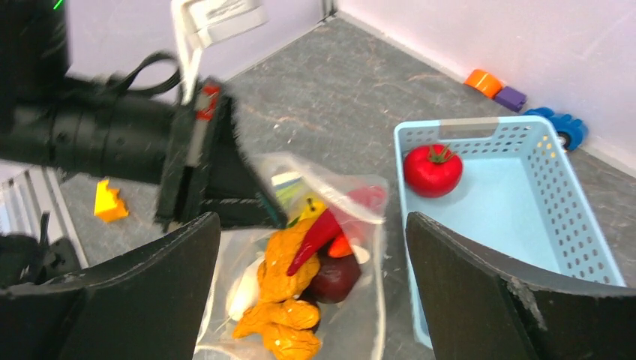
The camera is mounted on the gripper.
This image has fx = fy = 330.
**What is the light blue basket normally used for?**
It is used for holding or carrying things.

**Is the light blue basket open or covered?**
It is open at the top.

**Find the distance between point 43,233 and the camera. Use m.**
0.541

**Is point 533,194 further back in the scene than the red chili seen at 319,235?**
yes

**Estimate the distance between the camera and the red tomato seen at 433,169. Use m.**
0.444

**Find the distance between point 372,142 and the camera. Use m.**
0.563

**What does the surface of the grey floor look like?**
It has a mottled, speckled look with lighter and darker patches.

